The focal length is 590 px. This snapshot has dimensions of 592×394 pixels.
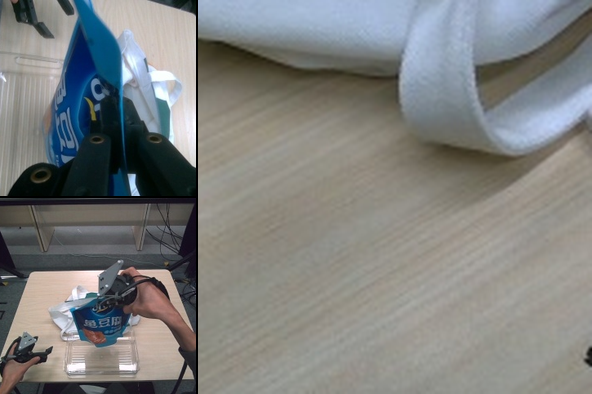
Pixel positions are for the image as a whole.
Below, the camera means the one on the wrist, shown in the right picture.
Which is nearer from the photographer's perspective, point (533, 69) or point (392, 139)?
point (392, 139)

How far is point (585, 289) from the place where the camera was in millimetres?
160

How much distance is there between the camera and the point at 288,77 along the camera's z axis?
0.675 ft

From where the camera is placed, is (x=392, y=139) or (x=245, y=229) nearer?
(x=245, y=229)

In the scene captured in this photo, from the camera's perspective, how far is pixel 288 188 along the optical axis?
0.580ft

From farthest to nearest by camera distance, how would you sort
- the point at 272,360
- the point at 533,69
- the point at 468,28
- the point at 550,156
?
the point at 533,69 → the point at 550,156 → the point at 468,28 → the point at 272,360

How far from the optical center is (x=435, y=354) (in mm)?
147

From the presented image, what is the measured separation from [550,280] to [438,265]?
0.030 m

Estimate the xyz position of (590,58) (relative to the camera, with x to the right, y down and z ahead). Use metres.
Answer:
(0.067, -0.048, 0.213)

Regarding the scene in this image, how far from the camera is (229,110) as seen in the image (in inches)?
7.71

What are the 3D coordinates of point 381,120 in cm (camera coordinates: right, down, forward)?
(-0.5, -2.5, 19.5)

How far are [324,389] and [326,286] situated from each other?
1.11 inches

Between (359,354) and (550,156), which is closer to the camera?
(359,354)

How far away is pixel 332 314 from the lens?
0.502 ft

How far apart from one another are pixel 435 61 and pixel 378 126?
34 mm

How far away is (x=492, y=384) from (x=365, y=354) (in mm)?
32

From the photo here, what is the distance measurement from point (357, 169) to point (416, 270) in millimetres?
39

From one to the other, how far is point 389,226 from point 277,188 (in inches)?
1.42

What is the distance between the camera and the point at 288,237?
0.546ft

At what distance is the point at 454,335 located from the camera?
15.1 centimetres

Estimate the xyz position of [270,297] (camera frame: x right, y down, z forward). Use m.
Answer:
(-0.034, 0.027, 0.155)

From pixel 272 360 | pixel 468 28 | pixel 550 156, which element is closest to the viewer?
pixel 272 360

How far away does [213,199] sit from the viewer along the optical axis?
174mm
